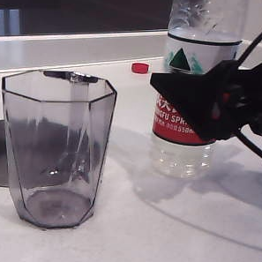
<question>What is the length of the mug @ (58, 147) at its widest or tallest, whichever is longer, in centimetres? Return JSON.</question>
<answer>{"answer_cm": 12.4}</answer>
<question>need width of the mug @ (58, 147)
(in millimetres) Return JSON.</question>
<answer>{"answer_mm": 70}</answer>
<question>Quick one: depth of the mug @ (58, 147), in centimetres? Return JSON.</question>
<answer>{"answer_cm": 27.0}</answer>
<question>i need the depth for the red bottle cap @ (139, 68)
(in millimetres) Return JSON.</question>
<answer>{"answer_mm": 756}</answer>
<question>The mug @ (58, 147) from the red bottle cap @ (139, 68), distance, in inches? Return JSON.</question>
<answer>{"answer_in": 21.1}</answer>
